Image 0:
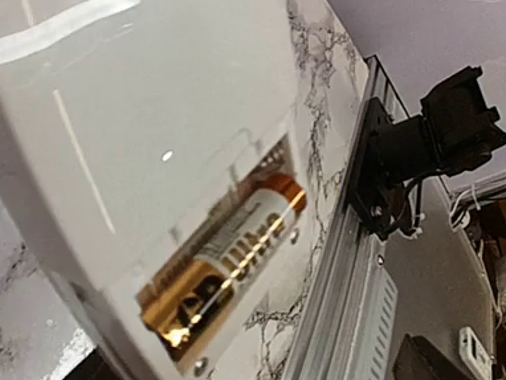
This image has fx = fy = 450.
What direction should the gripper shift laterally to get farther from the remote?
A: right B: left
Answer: A
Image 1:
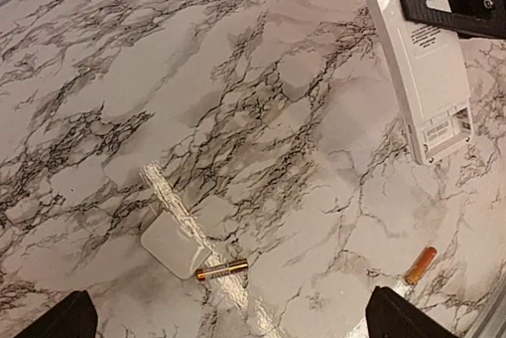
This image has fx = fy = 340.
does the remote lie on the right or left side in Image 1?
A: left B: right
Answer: B
